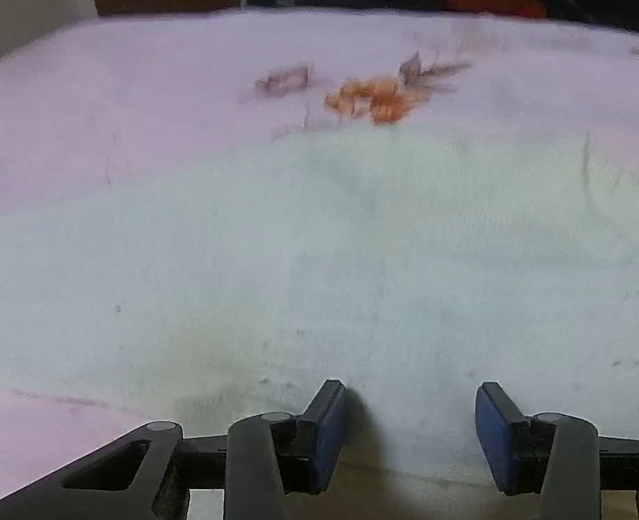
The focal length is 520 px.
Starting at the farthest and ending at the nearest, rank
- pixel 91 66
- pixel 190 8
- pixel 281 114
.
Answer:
pixel 190 8 > pixel 91 66 > pixel 281 114

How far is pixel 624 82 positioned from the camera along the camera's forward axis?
26.1 cm

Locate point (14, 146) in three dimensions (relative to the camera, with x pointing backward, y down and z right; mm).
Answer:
(-348, -86, -241)

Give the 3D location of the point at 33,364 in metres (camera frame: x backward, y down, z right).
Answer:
(-0.196, 0.043, -0.124)

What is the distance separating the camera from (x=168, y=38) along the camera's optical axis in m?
0.434

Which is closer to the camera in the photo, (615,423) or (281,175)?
(615,423)

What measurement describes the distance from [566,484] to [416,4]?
3.265 ft

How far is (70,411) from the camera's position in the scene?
0.575ft

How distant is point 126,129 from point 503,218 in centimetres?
24.4

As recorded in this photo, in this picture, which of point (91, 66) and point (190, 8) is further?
point (190, 8)

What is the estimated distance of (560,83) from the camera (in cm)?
26.6

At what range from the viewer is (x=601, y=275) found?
0.555ft

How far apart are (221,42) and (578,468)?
0.406m

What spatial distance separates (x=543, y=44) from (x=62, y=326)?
33.1 cm

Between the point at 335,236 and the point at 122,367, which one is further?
the point at 335,236

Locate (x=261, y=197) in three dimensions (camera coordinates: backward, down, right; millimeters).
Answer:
(-235, -28, -27)

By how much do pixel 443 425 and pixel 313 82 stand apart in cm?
22.6

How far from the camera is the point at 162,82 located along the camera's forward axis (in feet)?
1.174

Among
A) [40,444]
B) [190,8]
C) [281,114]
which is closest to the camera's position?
[40,444]

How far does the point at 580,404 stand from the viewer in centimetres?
13.8

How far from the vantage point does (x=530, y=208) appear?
199mm

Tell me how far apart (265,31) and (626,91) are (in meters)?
0.276

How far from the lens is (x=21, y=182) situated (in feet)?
1.004
